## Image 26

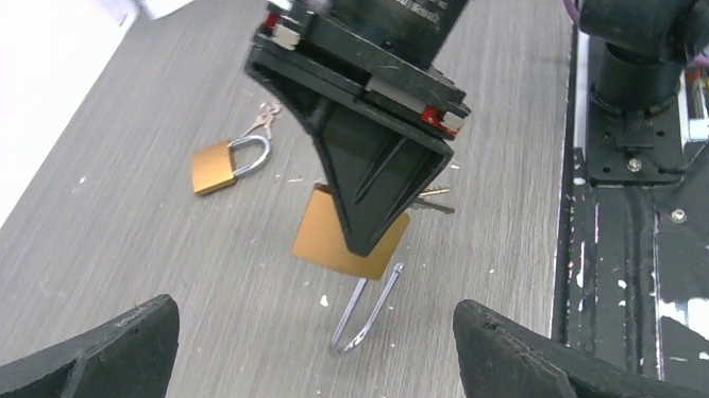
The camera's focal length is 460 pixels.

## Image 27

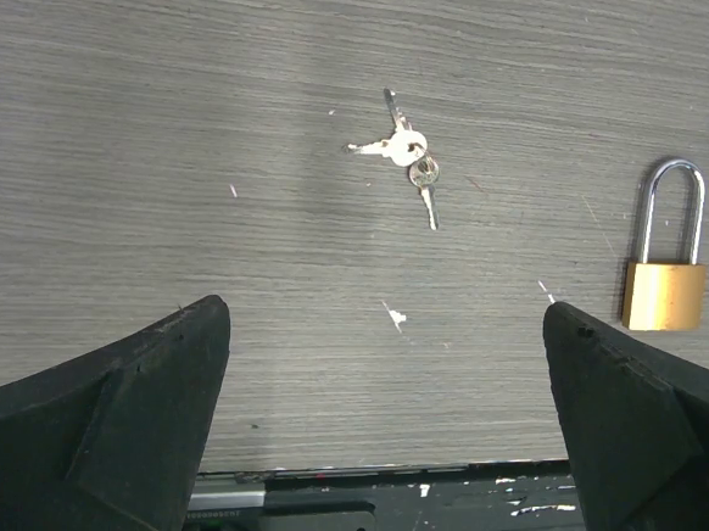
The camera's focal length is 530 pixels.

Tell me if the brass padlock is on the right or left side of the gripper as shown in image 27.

right

